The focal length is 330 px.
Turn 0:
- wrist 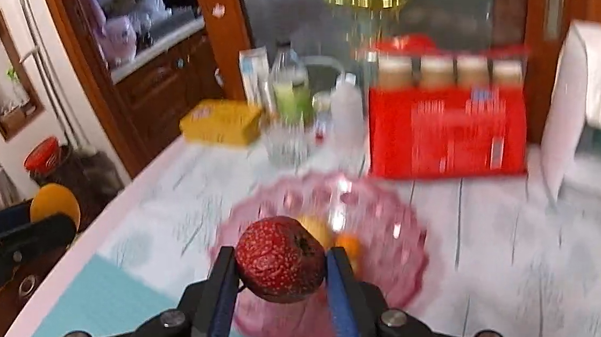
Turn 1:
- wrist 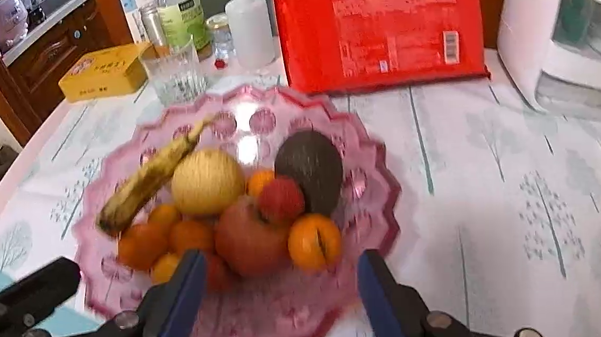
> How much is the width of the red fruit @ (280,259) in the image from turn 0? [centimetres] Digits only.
3.3
